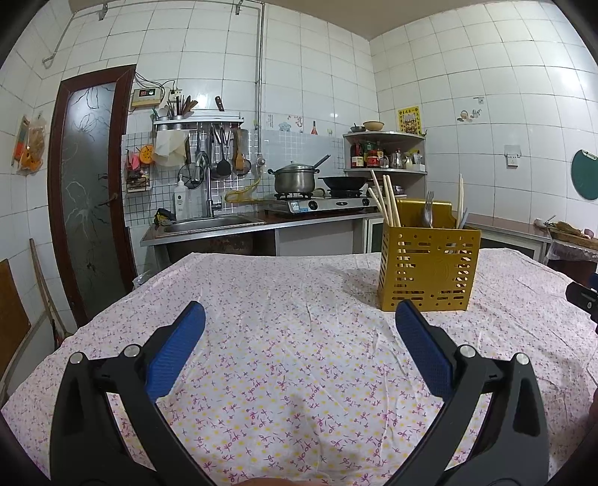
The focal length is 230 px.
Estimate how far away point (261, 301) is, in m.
0.360
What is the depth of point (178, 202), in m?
1.280
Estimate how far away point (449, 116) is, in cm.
145.2
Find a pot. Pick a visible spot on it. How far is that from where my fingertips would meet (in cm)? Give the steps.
Where the fingertips would meet: pixel (298, 299), depth ≈ 13.1 cm
Pot: pixel (295, 178), depth ≈ 129.8 cm
Ahead = object depth - fingertip depth = 129.8 - 13.1 = 116.7 cm
Right of the fingertips ≈ -1.6 cm
Down from the fingertips ≈ -38.3 cm
Straight-line distance = sqrt(ahead^2 + right^2 + down^2) = sqrt(116.7^2 + (-1.6)^2 + (-38.3)^2) = 122.8 cm
